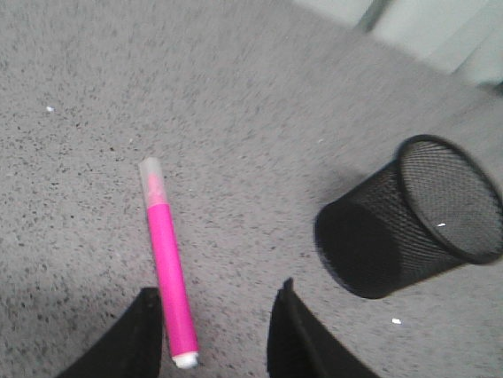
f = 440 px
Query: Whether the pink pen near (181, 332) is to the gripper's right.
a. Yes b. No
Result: b
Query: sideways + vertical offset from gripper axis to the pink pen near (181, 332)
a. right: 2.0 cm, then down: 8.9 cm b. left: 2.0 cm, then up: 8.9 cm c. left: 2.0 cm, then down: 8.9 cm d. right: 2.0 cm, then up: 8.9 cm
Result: c
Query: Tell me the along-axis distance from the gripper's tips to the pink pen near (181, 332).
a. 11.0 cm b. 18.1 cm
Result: a
